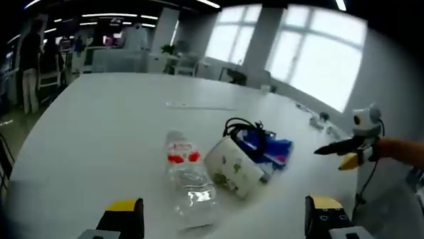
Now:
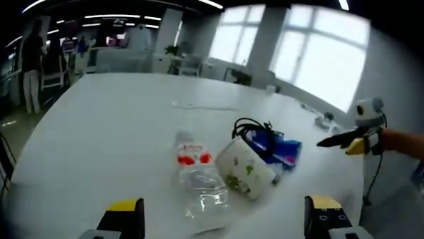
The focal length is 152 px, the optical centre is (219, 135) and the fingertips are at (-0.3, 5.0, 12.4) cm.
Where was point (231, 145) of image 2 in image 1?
[219, 144]
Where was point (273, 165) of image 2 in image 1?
[262, 165]
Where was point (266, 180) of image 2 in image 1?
[254, 179]
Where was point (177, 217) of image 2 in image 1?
[168, 214]
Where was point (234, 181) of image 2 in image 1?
[222, 179]
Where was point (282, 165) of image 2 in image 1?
[272, 165]
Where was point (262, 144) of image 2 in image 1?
[253, 143]
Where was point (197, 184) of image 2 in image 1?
[185, 182]
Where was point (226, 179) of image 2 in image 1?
[214, 177]
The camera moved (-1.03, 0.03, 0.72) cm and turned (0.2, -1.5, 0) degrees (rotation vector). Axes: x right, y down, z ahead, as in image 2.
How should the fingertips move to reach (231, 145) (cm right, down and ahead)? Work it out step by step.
In image 1: (219, 144)
Lens distortion: small
Without the rotation = (219, 144) rotated by (-0.2, 1.5, 0) degrees = (223, 145)
Shift in x = 223 − 231 = -8 px, too small to triangulate
Estimated depth ≈ 21.6 cm
Right of the camera = (x − centre x) × depth / focal length = (231 − 219) × 21.6 / 152 = 1.7 cm
Down from the camera = (y − centre y) × depth / focal length = (145 − 135) × 21.6 / 152 = 1.4 cm
Offset = (right, down, depth) − fingertips = (1.7, 1.4, 21.6) − (-0.3, 5.0, 12.4) = (2.0, -3.6, 9.2) cm
Would closing now pinch that exact spot? no
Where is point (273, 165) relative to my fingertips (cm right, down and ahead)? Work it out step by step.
In image 1: (262, 165)
Lens distortion: small
Without the rotation = (262, 165) rotated by (-0.2, 1.5, 0) degrees = (266, 166)
Shift in x = 266 − 273 = -7 px, too small to triangulate
Estimated depth ≈ 30.6 cm
Right of the camera ≈ 11.5 cm
Down from the camera ≈ 6.6 cm
Offset = (right, down, depth) − fingertips = (11.5, 6.6, 30.6) − (-0.3, 5.0, 12.4) = (11.8, 1.6, 18.2) cm
Would closing now pinch that exact spot? no
